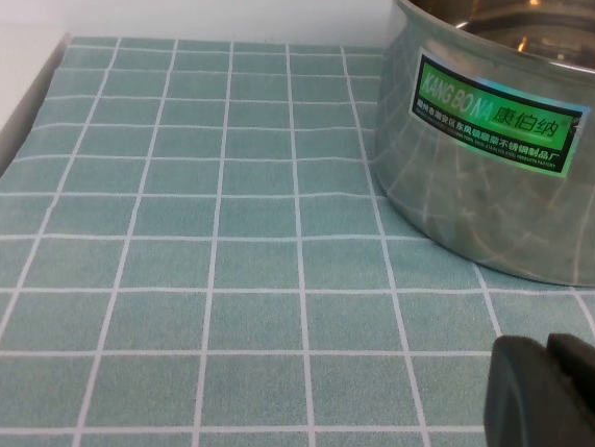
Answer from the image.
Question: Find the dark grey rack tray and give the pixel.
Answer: I don't see the dark grey rack tray anywhere in the frame.

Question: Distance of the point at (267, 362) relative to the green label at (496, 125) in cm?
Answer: 15.9 cm

